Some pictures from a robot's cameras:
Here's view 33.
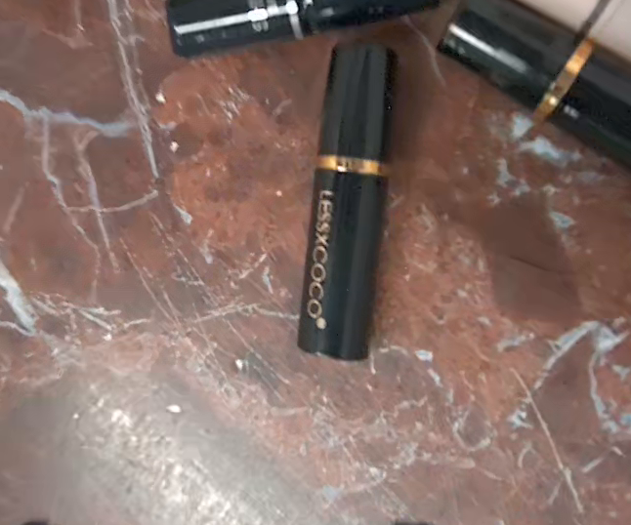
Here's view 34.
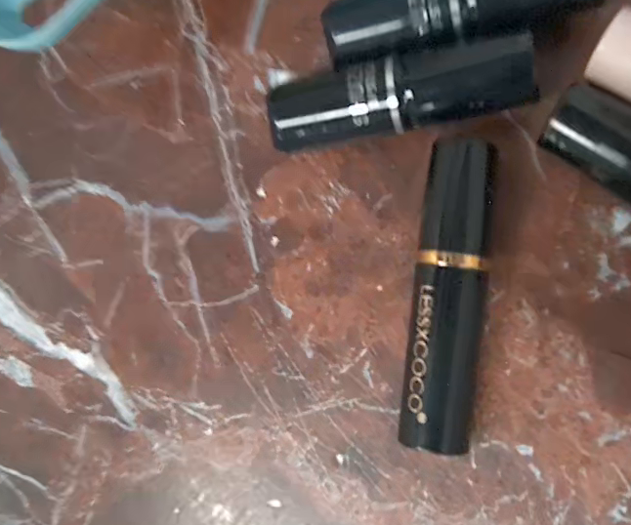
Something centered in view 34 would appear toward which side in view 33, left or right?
Left.
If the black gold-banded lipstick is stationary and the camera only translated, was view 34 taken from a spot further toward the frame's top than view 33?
Yes.
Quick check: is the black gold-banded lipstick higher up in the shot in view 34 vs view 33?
No.
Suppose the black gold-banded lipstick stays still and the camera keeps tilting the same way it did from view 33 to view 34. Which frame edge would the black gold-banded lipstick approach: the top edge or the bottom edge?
The bottom edge.
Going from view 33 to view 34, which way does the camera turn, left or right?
Left.
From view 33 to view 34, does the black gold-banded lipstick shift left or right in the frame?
Right.
